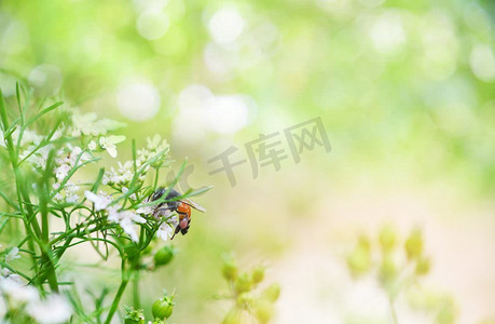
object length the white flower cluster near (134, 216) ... 17mm
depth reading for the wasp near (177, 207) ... 165mm
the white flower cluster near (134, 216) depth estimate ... 149mm
